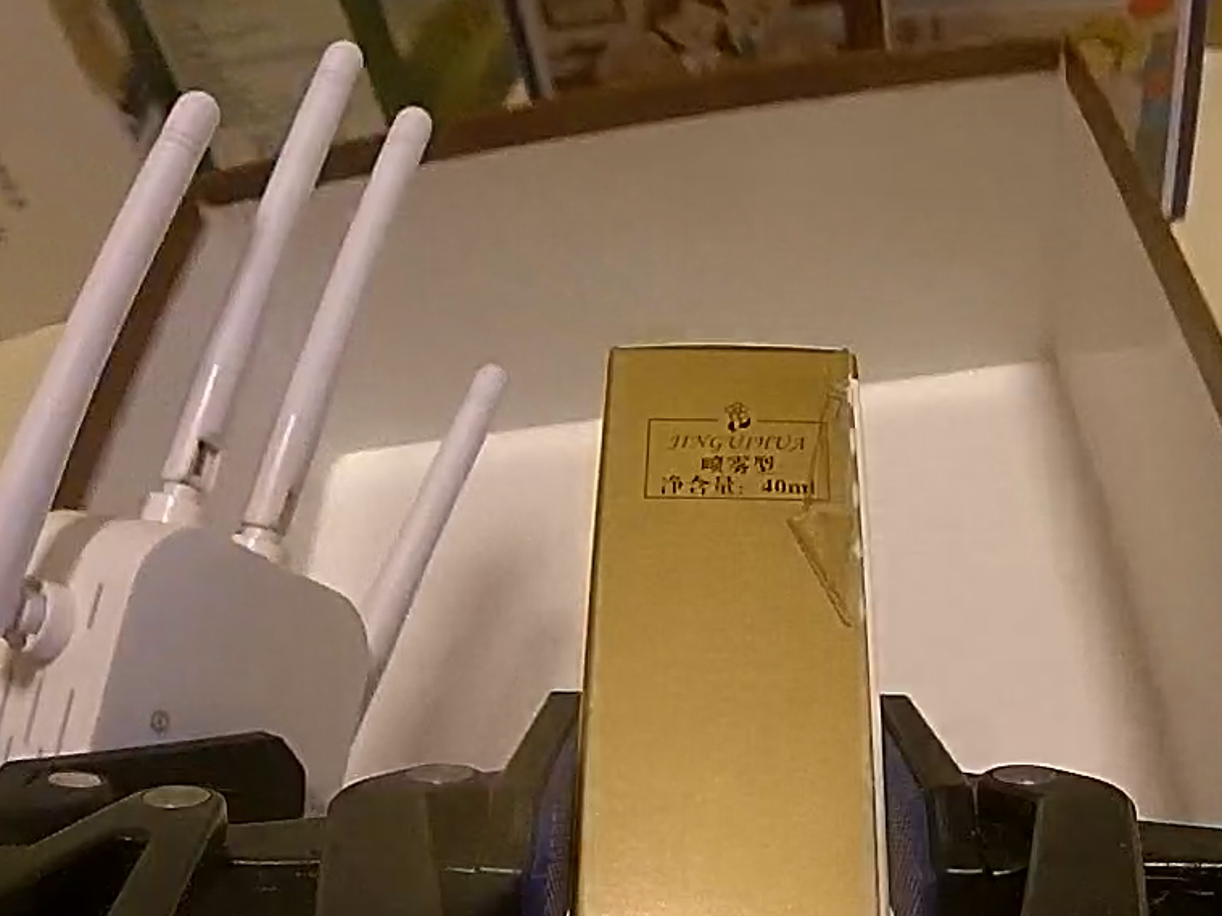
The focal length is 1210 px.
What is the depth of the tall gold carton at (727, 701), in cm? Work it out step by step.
Real span ≈ 3.1 cm
Edges: (582, 701), (878, 701)
Apparent span = 878 − 582 = 296 px
Depth = focal length × real span / apparent span = 1210 × 3.1 / 296 = 12.7 cm
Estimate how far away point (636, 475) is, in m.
0.142
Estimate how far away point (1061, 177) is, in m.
0.311
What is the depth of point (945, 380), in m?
0.372
